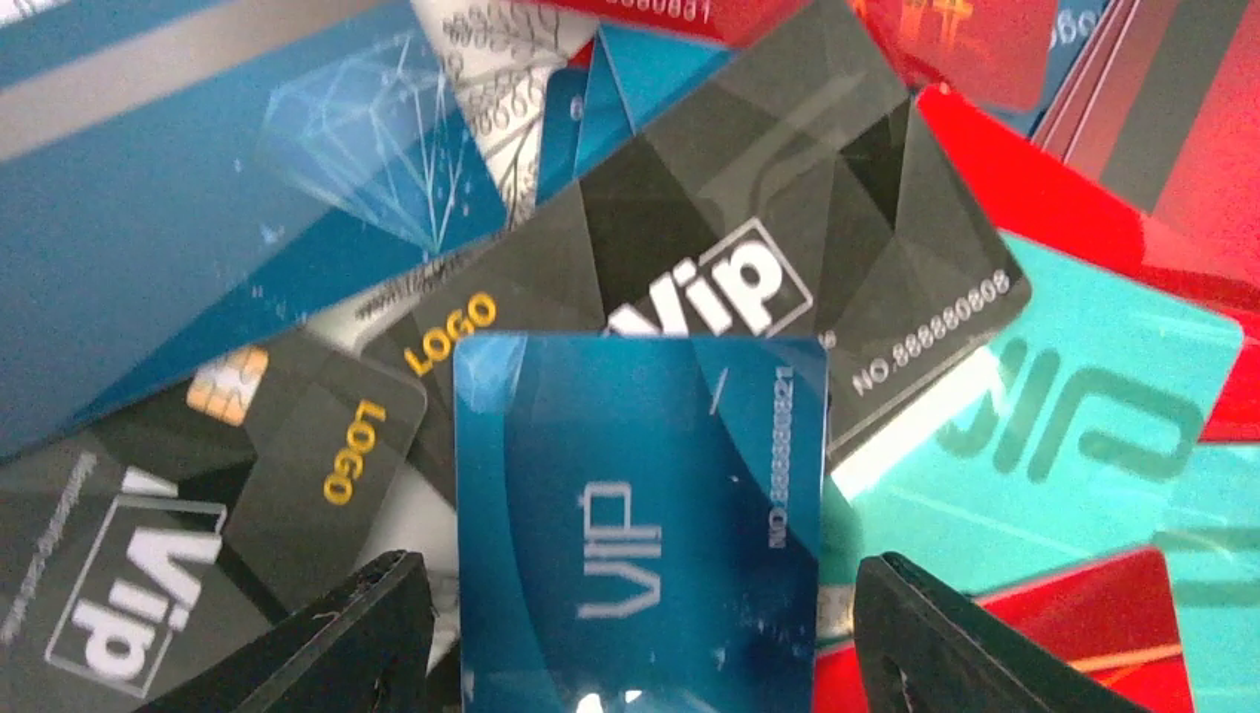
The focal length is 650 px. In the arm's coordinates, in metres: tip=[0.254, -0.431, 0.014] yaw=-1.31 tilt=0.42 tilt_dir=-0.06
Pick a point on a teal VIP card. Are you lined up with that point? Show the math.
Teal VIP card: pixel (1017, 479)
Where the gripper would land: (644, 586)
Offset right in the image ≈ 0.059 m
Offset up in the image ≈ 0.013 m
Image right, in the arm's axes = (cos(yaw), sin(yaw)) = (cos(-1.31), sin(-1.31)) = (0.258, -0.966)
Image up, in the arm's axes = (-sin(yaw), cos(yaw)) = (0.966, 0.258)
Move = offset right × image right + offset up × image up = 0.059 × (0.258, -0.966) + 0.013 × (0.966, 0.258) = (0.028, -0.054) m
Goal = tip + move = (0.254, -0.431) + (0.028, -0.054) = (0.282, -0.485) m
Distance to move = √(0.028² + (-0.054)²) = 0.061 m
Lined up (within 0.02 m)? 0.061 ≥ 0.02, so no
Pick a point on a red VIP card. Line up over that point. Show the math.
Red VIP card: pixel (1095, 615)
Where the gripper would land: (644, 586)
Offset right in the image ≈ 0.074 m
Offset up in the image ≈ -0.009 m
Image right, in the arm's axes = (cos(yaw), sin(yaw)) = (cos(-1.31), sin(-1.31)) = (0.258, -0.966)
Image up, in the arm's axes = (-sin(yaw), cos(yaw)) = (0.966, 0.258)
Move = offset right × image right + offset up × image up = 0.074 × (0.258, -0.966) + (-0.009) × (0.966, 0.258) = (0.010, -0.074) m
Goal = tip + move = (0.254, -0.431) + (0.010, -0.074) = (0.264, -0.505) m
Distance to move = √(0.010² + (-0.074)²) = 0.075 m
Lined up already (within 0.02 m)? 0.075 ≥ 0.02, so no
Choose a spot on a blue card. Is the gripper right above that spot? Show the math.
Blue card: pixel (641, 441)
Where the gripper would land: (644, 586)
Offset right in the image ≈ 0.000 m
Offset up in the image ≈ 0.022 m
Image right, in the arm's axes = (cos(yaw), sin(yaw)) = (cos(-1.31), sin(-1.31)) = (0.258, -0.966)
Image up, in the arm's axes = (-sin(yaw), cos(yaw)) = (0.966, 0.258)
Move = offset right × image right + offset up × image up = 0.000 × (0.258, -0.966) + 0.022 × (0.966, 0.258) = (0.021, 0.006) m
Goal = tip + move = (0.254, -0.431) + (0.021, 0.006) = (0.275, -0.425) m
Distance to move = √(0.021² + 0.006²) = 0.022 m
Lined up (within 0.02 m)? 0.022 ≥ 0.02, so no
